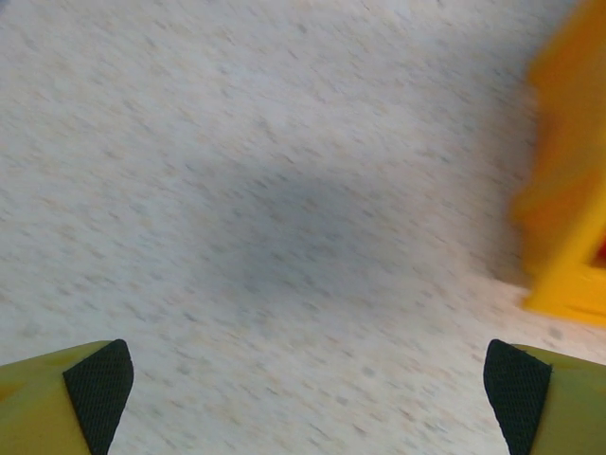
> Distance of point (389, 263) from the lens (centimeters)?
Roughly 19.6 cm.
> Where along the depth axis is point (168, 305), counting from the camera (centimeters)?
It's roughly 19.5 cm from the lens.
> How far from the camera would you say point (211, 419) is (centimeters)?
Depth: 17.7 cm.
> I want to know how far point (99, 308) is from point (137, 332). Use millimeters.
I'd say 26 mm.
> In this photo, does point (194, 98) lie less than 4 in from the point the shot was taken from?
No.
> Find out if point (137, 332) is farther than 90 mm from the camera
Yes.
